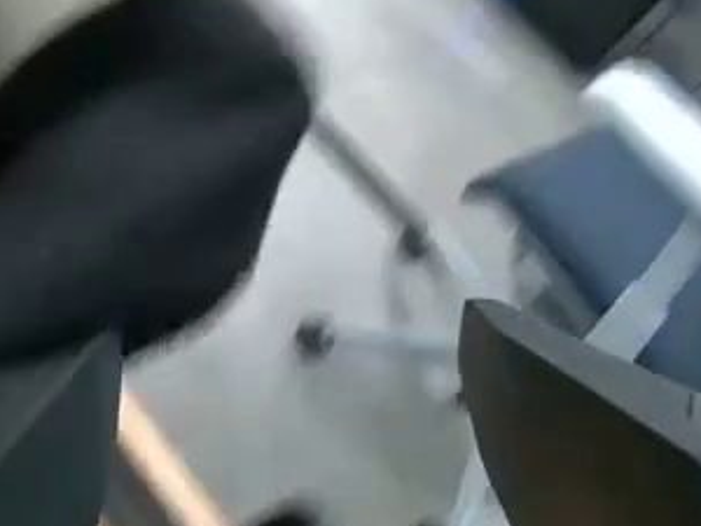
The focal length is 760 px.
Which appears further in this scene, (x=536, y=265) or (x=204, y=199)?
(x=536, y=265)

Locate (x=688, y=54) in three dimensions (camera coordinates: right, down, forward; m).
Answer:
(1.089, -0.689, 2.653)

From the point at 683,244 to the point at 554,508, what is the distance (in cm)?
87.9

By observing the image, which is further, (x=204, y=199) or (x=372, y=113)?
(x=372, y=113)

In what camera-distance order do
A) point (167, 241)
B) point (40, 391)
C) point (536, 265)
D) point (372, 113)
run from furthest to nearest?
1. point (372, 113)
2. point (536, 265)
3. point (167, 241)
4. point (40, 391)

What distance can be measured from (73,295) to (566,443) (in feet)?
0.23

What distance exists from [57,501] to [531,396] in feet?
0.17

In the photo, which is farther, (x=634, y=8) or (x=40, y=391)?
(x=634, y=8)

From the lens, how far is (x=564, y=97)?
2437mm

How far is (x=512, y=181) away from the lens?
111.6 centimetres

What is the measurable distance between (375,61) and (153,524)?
6.201 feet

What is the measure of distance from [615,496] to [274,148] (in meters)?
0.08

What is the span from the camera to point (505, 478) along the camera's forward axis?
0.10 m

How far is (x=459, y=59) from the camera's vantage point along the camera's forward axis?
2267 millimetres

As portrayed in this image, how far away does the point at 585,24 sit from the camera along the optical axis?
2559 millimetres

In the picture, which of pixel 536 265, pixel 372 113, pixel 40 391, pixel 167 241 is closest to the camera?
pixel 40 391

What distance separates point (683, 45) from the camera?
2.63 metres

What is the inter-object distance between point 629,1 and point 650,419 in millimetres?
2664

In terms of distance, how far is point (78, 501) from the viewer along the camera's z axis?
0.08 meters

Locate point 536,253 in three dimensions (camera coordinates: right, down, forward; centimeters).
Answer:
(24.6, -1.5, 109.0)

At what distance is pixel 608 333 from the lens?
97.9 centimetres

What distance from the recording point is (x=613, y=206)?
1128 mm

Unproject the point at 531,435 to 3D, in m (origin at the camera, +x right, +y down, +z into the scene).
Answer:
(0.020, 0.019, 0.091)
